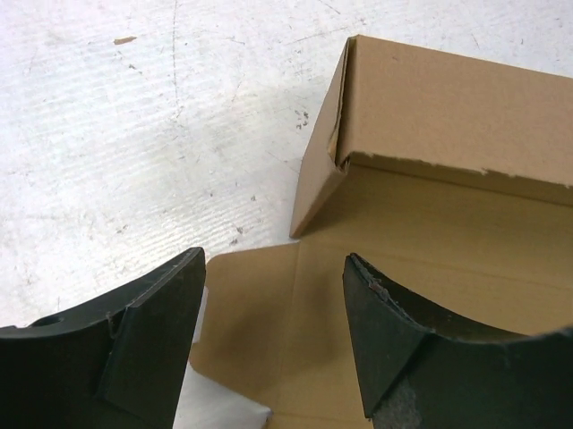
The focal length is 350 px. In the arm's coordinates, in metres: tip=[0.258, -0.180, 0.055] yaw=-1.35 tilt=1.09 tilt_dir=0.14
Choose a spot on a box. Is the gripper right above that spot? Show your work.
Box: pixel (470, 121)
Spot straight below the gripper: (263, 265)
Gap right in the image ≈ 0.056 m
Gap up in the image ≈ 0.041 m
Image right, in the arm's axes = (cos(yaw), sin(yaw)) = (cos(-1.35), sin(-1.35)) = (0.219, -0.976)
Image up, in the arm's axes = (-sin(yaw), cos(yaw)) = (0.976, 0.219)
Move = gap right × image right + gap up × image up = 0.056 × (0.219, -0.976) + 0.041 × (0.976, 0.219) = (0.052, -0.046) m
New position = tip + move = (0.258, -0.180) + (0.052, -0.046) = (0.310, -0.226) m
Length of the move = √(0.052² + (-0.046)²) = 0.069 m
Lined up (within 0.02 m)? 0.069 ≥ 0.02, so no
